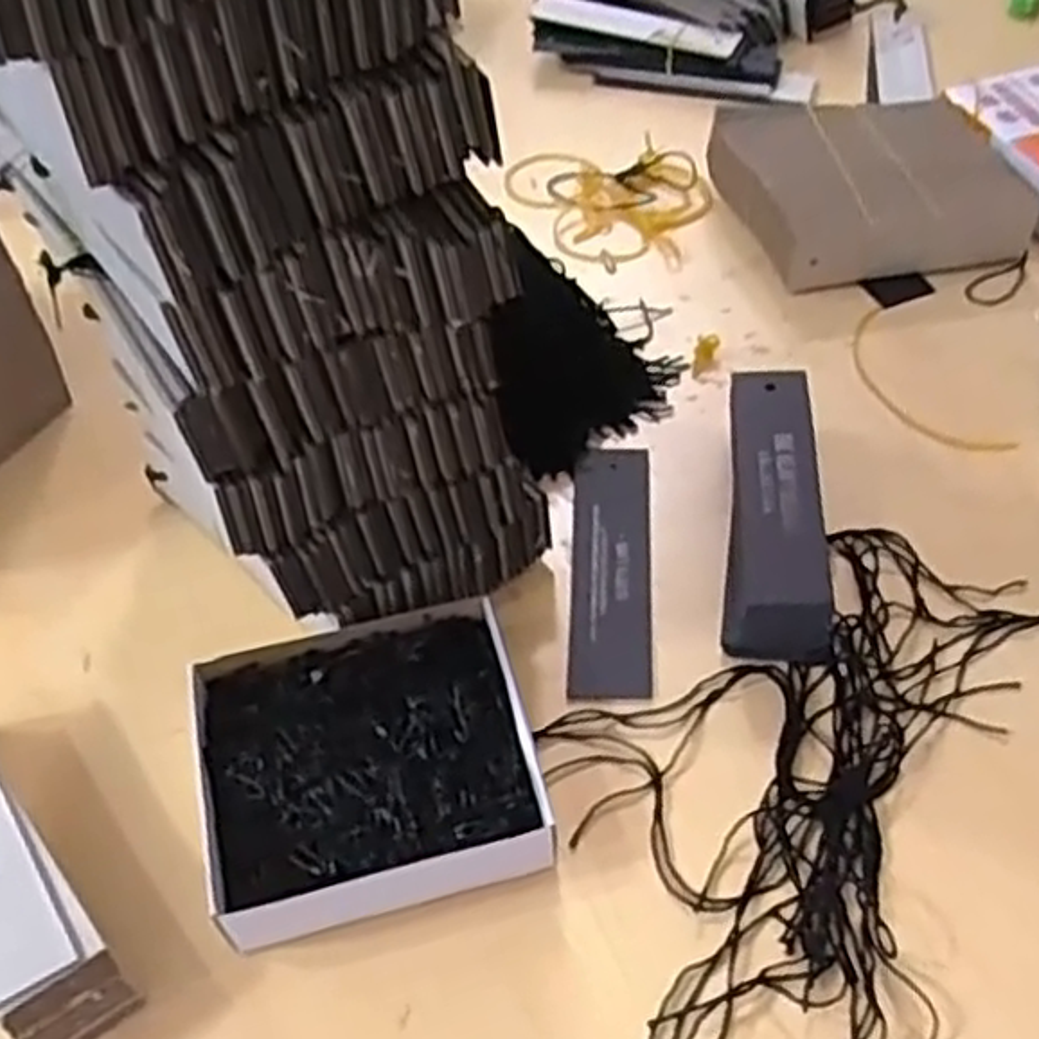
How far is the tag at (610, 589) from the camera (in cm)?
45.3
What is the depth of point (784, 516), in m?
0.43
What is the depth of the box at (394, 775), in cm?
38.2
